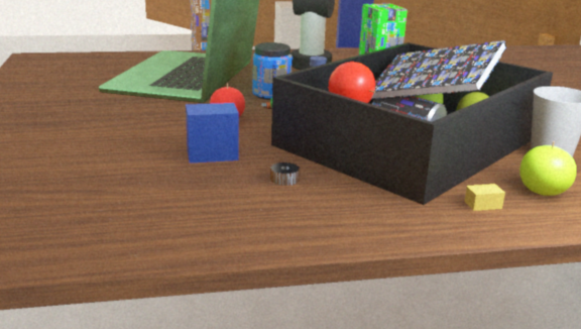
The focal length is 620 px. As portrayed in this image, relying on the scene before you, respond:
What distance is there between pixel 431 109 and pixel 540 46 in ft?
3.089

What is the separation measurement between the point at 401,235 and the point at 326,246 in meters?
0.104

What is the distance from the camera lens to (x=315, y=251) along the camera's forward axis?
2.485ft

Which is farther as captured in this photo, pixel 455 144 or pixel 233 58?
pixel 233 58

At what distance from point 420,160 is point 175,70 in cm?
74.9

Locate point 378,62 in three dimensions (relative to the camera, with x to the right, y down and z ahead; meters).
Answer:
(0.172, -0.199, 1.213)

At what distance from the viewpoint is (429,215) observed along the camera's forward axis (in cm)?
85.3

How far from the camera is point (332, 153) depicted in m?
0.972

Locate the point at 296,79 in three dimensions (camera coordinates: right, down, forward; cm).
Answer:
(0.9, -14.3, 104.5)

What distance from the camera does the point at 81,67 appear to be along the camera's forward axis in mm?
1472

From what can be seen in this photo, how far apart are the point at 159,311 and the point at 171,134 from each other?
3.141 ft

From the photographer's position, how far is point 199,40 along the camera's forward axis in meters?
2.459

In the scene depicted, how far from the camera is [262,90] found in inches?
50.41

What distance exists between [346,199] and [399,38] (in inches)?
20.62

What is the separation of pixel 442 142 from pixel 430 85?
0.706ft

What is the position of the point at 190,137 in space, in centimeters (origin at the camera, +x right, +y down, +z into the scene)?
(-15.6, -4.2, 96.7)

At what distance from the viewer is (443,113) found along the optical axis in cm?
109.7

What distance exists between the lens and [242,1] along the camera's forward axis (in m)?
1.353

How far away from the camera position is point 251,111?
122.1cm
